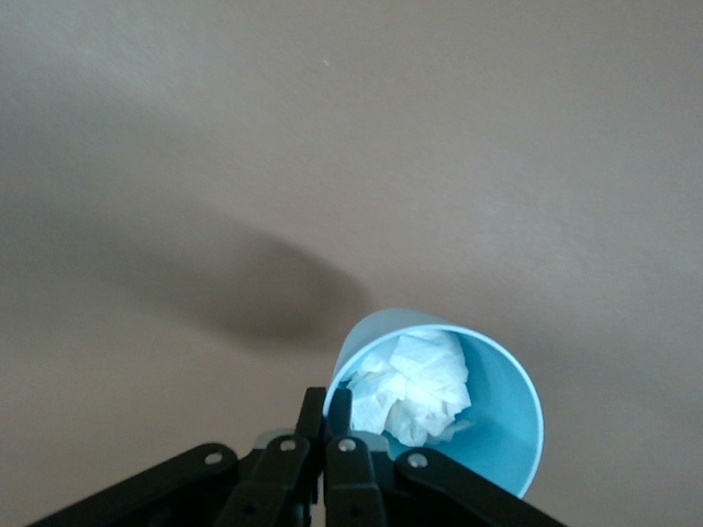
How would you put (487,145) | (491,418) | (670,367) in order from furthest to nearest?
(670,367) > (487,145) > (491,418)

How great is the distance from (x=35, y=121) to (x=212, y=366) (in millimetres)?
177

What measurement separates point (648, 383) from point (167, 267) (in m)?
0.352

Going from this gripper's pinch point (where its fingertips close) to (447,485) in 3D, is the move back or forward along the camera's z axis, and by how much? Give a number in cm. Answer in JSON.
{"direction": "back", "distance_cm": 6.4}

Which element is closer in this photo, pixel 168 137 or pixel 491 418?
pixel 491 418

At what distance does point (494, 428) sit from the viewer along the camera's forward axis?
172mm

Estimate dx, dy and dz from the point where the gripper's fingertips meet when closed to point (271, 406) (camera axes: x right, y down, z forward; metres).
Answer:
(-0.047, 0.033, 0.127)

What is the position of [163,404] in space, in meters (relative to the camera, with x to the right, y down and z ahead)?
(-0.128, 0.091, 0.283)

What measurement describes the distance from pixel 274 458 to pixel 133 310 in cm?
19.8

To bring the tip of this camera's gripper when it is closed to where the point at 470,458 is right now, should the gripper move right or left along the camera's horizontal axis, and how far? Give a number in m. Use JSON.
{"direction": "right", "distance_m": 0.058}

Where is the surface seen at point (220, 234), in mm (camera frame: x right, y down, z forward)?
(-84, -21, 264)

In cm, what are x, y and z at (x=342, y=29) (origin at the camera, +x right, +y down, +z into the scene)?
(-0.8, -13.9, 24.6)

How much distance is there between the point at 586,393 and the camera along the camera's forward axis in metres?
0.313

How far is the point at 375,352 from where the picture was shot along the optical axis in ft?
0.602

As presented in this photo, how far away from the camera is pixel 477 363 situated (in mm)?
190

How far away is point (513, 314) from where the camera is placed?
0.294 meters

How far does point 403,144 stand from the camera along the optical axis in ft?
0.864

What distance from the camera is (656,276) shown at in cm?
29.8

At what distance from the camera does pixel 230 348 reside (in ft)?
0.918

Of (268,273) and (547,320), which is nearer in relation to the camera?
(268,273)

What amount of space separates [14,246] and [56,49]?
11.6cm

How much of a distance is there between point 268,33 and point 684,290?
0.329 metres

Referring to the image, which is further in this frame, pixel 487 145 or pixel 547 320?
pixel 547 320

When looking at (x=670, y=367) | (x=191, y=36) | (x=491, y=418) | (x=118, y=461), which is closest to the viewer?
(x=491, y=418)

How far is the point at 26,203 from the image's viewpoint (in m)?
0.249

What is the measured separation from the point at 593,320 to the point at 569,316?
0.062 ft

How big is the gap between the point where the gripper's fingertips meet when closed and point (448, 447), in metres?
0.057
